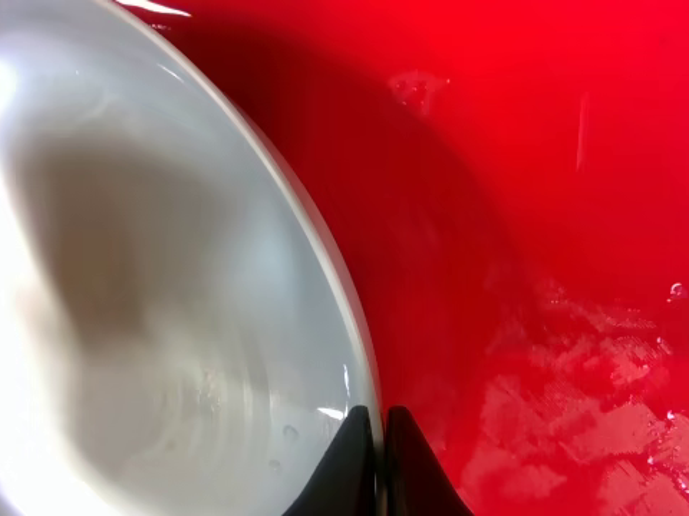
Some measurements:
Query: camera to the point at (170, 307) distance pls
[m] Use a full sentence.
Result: In this image, the depth of the point at (170, 307) is roughly 0.119 m.
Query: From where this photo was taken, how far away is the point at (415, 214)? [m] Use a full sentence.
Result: The point at (415, 214) is at a depth of 0.106 m.
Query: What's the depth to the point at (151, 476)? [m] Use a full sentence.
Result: The distance from the camera to the point at (151, 476) is 0.130 m.
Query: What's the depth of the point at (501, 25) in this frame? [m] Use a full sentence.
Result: The camera is separated from the point at (501, 25) by 0.090 m.
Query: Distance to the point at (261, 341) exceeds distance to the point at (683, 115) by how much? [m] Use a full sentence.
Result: Measured from the camera, the point at (261, 341) sits behind the point at (683, 115) by 0.026 m.
